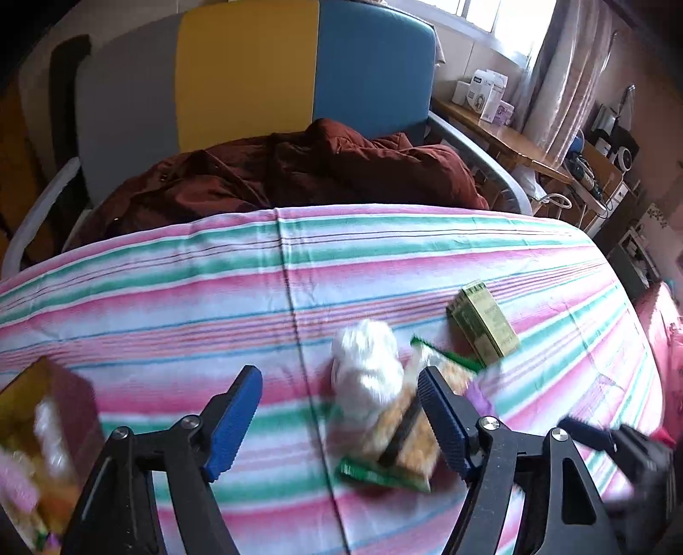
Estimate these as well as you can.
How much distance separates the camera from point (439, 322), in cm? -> Maybe 22.3 centimeters.
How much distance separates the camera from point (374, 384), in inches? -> 5.8 inches from the camera.
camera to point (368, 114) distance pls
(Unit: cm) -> About 61.9 centimeters.
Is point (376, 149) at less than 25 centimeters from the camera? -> No.
